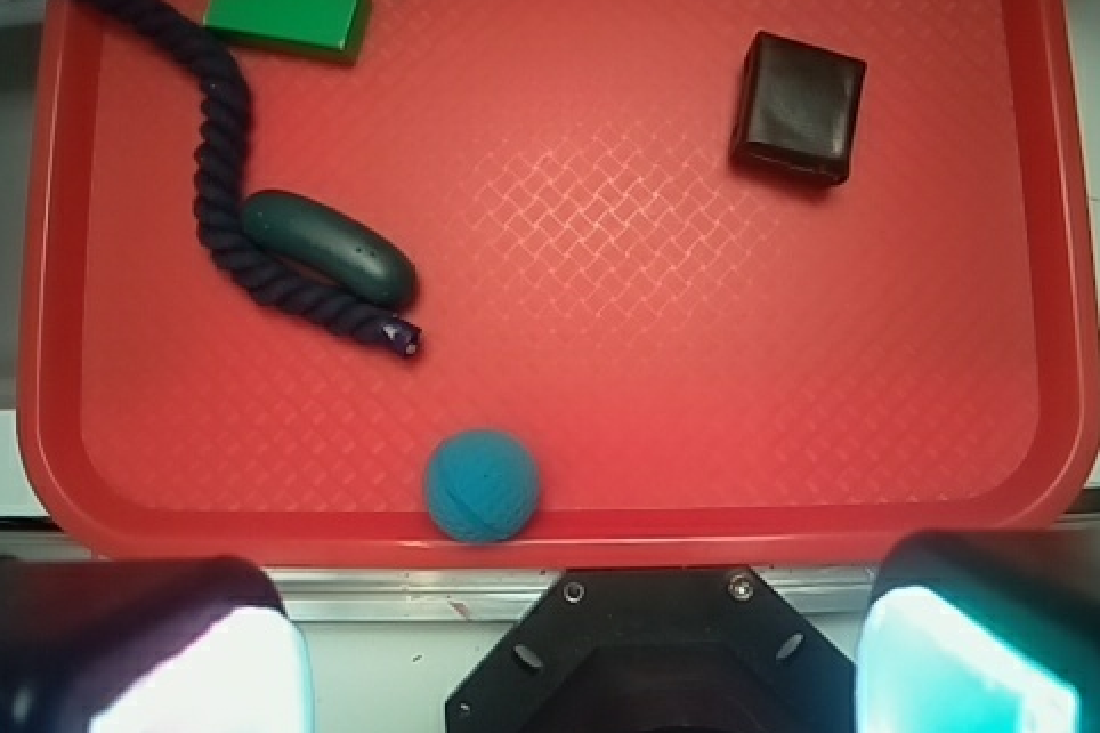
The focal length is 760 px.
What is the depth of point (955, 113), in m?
0.29
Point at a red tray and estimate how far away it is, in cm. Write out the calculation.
Position in the image: (1005, 231)
Opposite edges: (30, 191), (1082, 181)
Size in the image = √((1082 − 30)² + (191 − 181)²) = 1052 px
Actual size ≈ 41.4 cm
Depth = focal length × actual size ÷ size in the image = 760 × 41.4 ÷ 1052 = 29.9 cm
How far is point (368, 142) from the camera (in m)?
0.30
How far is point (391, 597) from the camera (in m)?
0.28
